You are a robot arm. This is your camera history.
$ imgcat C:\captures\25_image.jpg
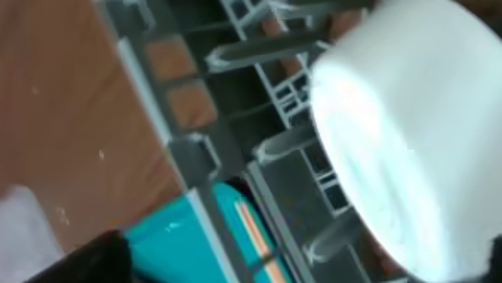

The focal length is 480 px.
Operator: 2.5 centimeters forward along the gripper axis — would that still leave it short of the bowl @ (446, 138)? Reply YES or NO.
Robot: YES
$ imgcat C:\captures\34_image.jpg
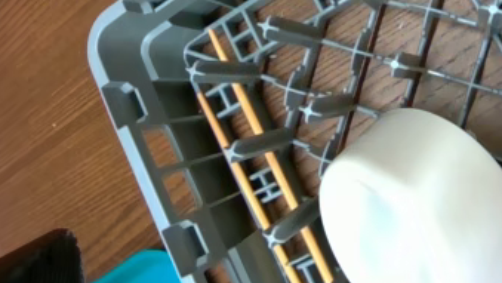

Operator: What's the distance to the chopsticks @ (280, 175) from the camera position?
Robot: 33.0 centimeters
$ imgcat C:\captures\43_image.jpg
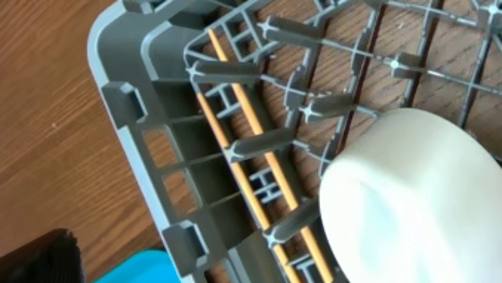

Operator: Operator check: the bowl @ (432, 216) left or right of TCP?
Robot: right
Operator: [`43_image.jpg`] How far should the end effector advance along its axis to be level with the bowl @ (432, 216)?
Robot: 9.0 centimeters
